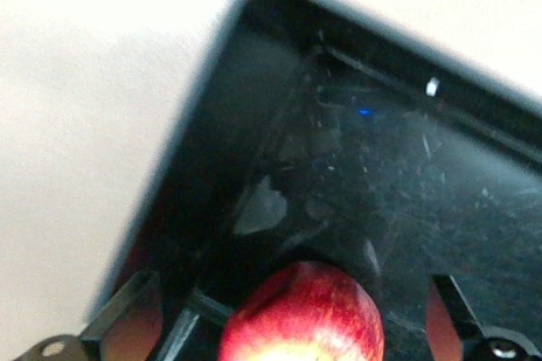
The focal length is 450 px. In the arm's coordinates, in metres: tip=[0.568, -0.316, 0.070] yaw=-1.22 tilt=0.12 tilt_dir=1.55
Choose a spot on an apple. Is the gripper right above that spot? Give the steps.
Apple: at (301, 352)
Spot straight below the gripper: (310, 262)
Error right in the image ≈ 0.001 m
Error up in the image ≈ -0.024 m
Image right, in the arm's axes = (cos(yaw), sin(yaw)) = (cos(-1.22), sin(-1.22)) = (0.344, -0.939)
Image up, in the arm's axes = (-sin(yaw), cos(yaw)) = (0.939, 0.344)
Move = error right × image right + error up × image up = 0.001 × (0.344, -0.939) + (-0.024) × (0.939, 0.344) = (-0.022, -0.009) m
Target = tip + move = (0.568, -0.316) + (-0.022, -0.009) = (0.546, -0.325) m
Length of the move = √((-0.022)² + (-0.009)²) = 0.024 m
Lined up (within 0.02 m)? 0.024 ≥ 0.02, so no
